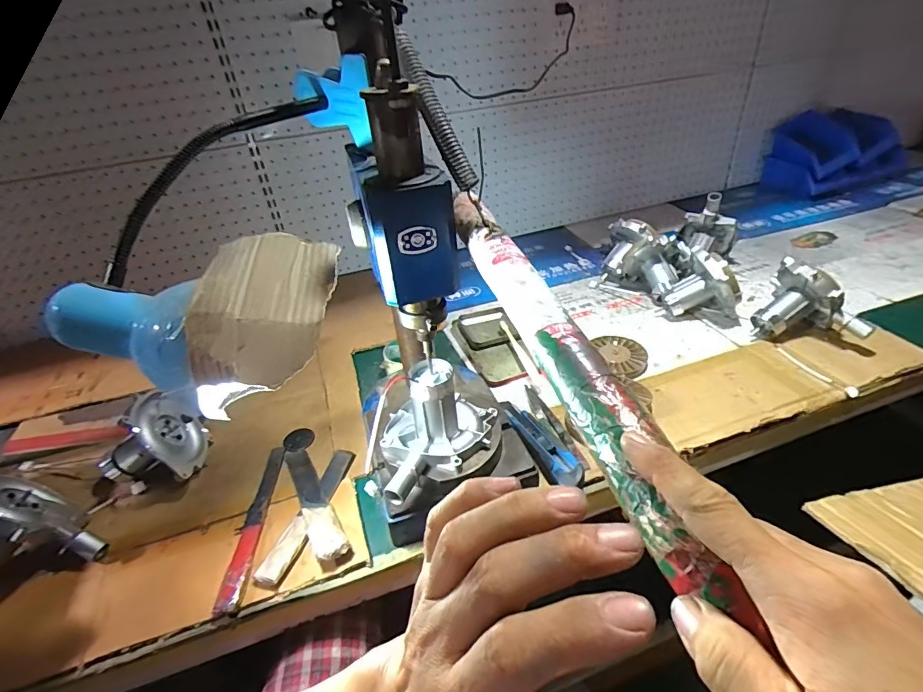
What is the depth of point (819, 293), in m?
0.701
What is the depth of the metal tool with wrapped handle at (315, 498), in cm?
62.3
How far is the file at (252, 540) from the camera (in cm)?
59.0
